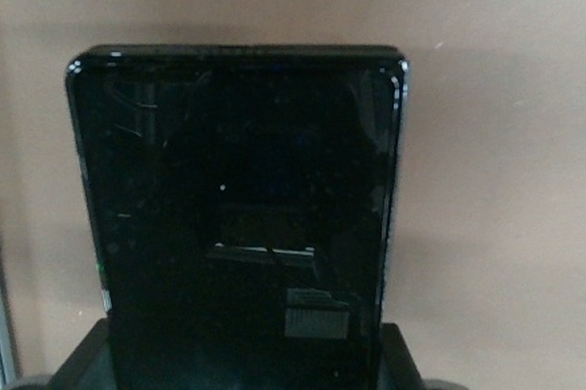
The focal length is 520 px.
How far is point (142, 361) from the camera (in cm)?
13.7
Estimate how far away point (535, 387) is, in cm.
18.3
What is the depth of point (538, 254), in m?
0.161
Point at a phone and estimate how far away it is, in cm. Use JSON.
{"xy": [239, 163], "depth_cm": 11.5}
